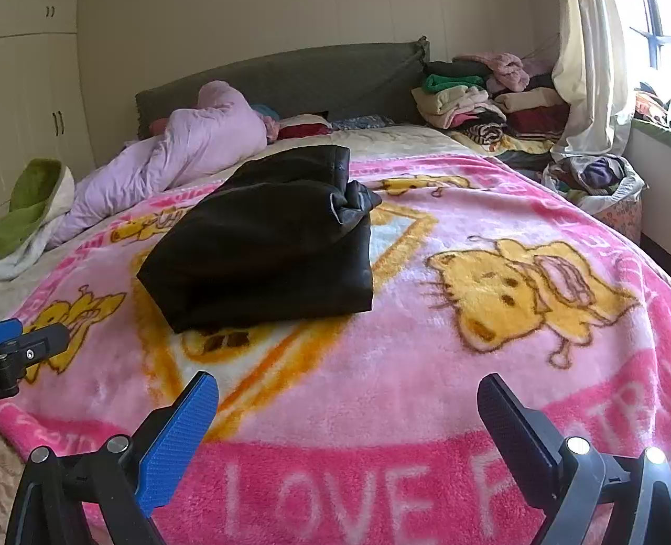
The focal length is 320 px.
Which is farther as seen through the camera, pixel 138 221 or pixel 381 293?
pixel 138 221

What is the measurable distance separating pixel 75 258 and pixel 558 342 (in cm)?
79.6

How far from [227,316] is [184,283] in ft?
0.162

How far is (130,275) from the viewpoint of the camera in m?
0.409

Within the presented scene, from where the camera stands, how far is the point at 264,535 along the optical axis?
0.428 ft

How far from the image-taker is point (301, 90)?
1.893m

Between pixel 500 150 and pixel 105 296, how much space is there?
172.1cm

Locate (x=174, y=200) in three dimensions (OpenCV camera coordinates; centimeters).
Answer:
(-41.2, -18.8, 74.0)

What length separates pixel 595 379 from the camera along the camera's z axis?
0.559 feet

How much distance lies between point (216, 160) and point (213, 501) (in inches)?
46.37

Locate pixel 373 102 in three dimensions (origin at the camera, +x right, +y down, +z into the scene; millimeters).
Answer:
(239, -1119, 1897)

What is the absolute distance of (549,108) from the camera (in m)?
1.345

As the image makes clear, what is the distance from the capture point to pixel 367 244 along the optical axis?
29.2 centimetres

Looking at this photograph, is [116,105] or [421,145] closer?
[421,145]

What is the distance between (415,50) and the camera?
1.764 metres

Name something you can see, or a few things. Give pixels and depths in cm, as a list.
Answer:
- laundry basket [597, 179]: 105.2 cm
- blanket [403, 363]: 22.1 cm

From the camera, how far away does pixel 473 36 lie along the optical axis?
178.3 cm

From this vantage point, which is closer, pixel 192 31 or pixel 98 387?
pixel 98 387
